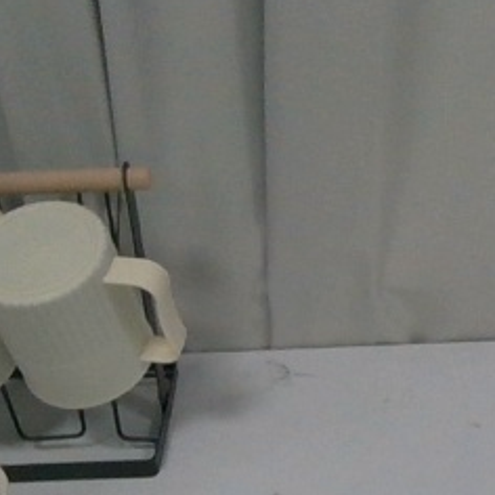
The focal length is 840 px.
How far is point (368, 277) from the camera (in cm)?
60.6
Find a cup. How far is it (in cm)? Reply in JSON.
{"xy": [51, 280], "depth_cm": 42.0}
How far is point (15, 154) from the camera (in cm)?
53.2
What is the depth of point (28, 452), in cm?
53.6
